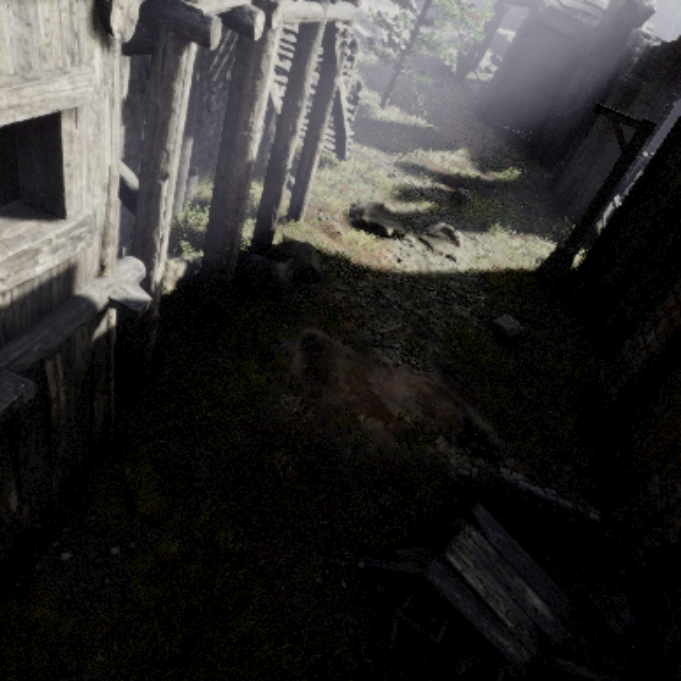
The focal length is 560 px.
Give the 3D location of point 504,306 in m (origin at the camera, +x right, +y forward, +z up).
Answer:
(4.34, 14.93, 0.88)

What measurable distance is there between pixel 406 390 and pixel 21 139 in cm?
791

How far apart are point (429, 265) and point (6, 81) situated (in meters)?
12.6

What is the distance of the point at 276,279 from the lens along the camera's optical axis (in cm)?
1124

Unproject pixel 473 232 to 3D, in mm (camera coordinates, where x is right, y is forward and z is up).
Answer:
(4193, 18033, 3375)

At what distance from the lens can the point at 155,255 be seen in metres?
7.41

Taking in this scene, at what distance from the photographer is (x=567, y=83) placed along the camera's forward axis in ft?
88.4

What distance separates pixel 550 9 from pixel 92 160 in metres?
28.7

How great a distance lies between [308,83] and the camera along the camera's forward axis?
34.5 ft

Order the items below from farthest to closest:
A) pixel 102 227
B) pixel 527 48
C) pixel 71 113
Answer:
pixel 527 48 > pixel 102 227 > pixel 71 113

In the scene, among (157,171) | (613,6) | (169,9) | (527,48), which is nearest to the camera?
(169,9)

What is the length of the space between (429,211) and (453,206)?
1338 millimetres

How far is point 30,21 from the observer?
12.0 feet

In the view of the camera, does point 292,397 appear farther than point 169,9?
Yes

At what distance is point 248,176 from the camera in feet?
29.8

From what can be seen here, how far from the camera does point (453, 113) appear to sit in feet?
93.5

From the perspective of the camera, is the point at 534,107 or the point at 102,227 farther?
the point at 534,107

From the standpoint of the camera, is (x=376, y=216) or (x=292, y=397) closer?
(x=292, y=397)

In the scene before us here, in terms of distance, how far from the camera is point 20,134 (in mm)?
4304

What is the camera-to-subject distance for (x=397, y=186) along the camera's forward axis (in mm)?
18497

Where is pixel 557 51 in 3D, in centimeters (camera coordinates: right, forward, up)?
(1028, 2762, 1362)

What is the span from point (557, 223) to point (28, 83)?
19529 mm

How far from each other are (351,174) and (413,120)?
8473 millimetres
